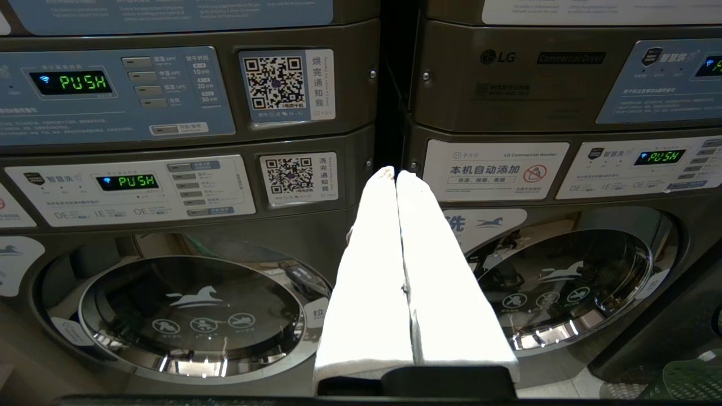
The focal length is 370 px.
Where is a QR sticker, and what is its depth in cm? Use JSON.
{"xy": [274, 72], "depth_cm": 40.8}
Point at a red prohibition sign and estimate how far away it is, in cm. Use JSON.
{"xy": [535, 173], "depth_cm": 54.0}
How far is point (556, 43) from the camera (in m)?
0.40
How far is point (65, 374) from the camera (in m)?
0.89
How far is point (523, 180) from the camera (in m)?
0.55
